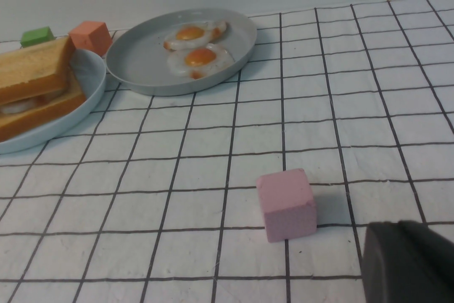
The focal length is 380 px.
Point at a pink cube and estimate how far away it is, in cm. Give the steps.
Position in the image: (284, 190)
Endpoints: (280, 171), (294, 238)
Span in the image = √((294 − 280)² + (238 − 171)²) = 68 px
Physical span ≈ 4.8 cm
Distance = focal length × physical span ÷ span in the image = 380 × 4.8 ÷ 68 = 26.8 cm
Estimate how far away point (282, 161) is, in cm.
32.8
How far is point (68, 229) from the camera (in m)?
0.307
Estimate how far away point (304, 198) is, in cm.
25.1
